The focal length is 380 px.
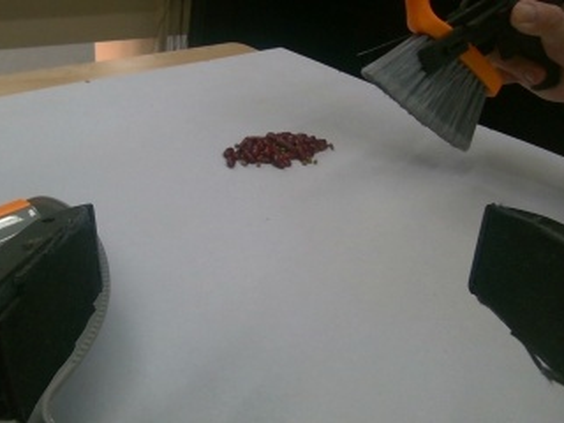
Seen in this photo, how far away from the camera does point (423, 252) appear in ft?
1.003

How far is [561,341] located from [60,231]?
0.097m

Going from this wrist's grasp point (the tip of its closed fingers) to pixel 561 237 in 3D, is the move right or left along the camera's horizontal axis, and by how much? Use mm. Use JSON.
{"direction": "right", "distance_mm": 53}

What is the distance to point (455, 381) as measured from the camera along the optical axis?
21.7 cm

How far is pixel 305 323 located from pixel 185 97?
12.59 inches

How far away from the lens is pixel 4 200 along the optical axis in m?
0.240

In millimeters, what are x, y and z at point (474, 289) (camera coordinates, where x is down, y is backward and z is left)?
(19, -96, -46)

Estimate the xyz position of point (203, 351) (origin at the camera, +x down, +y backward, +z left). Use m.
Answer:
(0.072, -0.192, 0.040)

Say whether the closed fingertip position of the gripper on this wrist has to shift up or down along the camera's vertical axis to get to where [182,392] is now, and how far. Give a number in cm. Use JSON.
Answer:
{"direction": "down", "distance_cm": 8.2}

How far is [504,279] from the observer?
87mm

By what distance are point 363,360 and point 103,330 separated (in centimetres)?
14.0

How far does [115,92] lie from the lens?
414mm

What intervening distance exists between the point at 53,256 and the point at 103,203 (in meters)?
0.215

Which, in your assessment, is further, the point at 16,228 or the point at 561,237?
the point at 16,228

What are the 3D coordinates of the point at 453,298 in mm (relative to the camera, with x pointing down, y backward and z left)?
(59, -271, -116)

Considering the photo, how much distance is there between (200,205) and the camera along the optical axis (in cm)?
28.6

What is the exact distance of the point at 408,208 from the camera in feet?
1.159

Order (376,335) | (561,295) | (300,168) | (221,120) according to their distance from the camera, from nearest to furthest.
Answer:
(561,295) → (376,335) → (300,168) → (221,120)

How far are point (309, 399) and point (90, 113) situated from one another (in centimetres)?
32.7

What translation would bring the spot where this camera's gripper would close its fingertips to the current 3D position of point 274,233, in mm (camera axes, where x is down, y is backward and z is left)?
(14, -168, 5)

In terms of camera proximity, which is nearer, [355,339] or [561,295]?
[561,295]

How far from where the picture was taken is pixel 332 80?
2.062 feet

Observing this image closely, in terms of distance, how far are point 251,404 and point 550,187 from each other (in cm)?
44.6

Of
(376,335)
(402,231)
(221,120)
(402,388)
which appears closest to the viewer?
(402,388)

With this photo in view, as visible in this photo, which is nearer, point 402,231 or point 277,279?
point 277,279

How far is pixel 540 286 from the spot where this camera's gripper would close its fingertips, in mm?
62

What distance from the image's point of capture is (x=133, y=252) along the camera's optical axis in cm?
23.3
